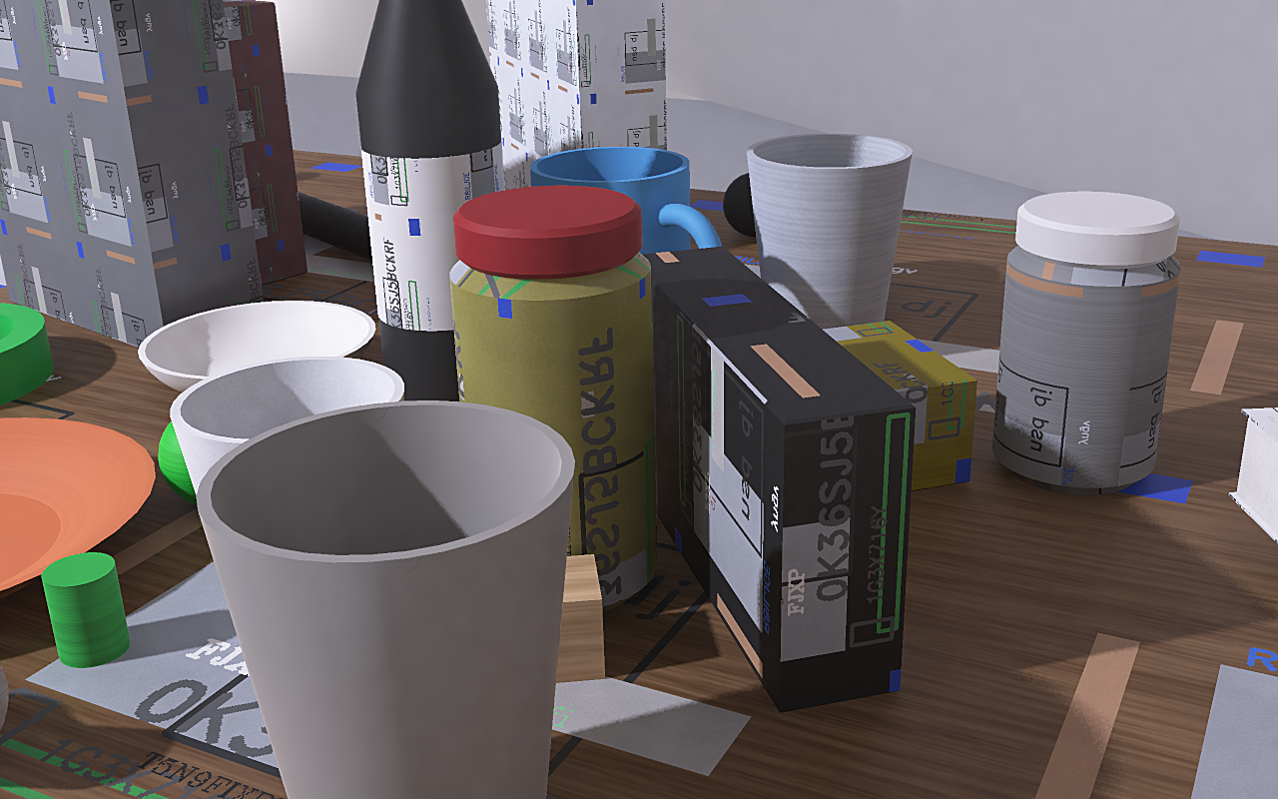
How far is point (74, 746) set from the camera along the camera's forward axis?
1.283ft

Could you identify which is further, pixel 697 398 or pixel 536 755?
pixel 697 398

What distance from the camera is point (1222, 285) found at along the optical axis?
0.752 m

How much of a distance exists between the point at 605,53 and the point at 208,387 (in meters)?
0.395

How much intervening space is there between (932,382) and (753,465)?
147mm

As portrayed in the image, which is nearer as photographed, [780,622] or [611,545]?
[780,622]

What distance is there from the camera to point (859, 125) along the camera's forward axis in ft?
15.122

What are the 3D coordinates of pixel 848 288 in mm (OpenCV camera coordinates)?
(95, -51, 627)

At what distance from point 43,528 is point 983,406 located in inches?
15.20

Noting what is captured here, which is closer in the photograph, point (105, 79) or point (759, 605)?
point (759, 605)

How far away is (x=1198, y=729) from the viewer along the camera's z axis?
15.18 inches

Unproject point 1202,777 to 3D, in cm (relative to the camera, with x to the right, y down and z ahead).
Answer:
(15.0, 10.1, 36.6)

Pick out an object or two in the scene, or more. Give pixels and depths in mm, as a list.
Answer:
- box [781, 479]: 370 mm
- bowl [253, 339]: 680 mm

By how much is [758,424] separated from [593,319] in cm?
6.0

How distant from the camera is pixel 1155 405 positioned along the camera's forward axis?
1.674ft

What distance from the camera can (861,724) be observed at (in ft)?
1.284

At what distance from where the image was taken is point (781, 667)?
0.391 m

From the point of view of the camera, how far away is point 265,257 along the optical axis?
2.592 ft
